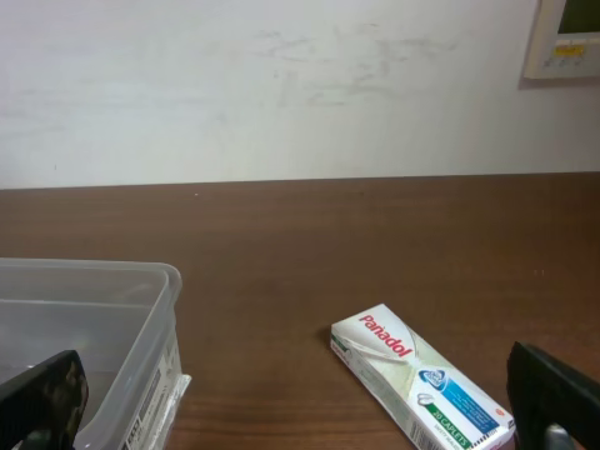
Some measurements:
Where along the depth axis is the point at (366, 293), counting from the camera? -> It's roughly 39.0 cm from the lens.
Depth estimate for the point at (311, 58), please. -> The camera is 54.1 cm from the point at (311, 58).
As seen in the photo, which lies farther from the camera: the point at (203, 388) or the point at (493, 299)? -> The point at (493, 299) is more distant.
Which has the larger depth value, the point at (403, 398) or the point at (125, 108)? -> The point at (125, 108) lies farther out.
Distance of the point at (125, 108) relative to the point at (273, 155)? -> About 22.2 cm apart.
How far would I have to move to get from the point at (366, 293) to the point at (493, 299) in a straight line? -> Somewhere around 11.4 cm.
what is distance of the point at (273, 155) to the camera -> Close to 60.9 cm.
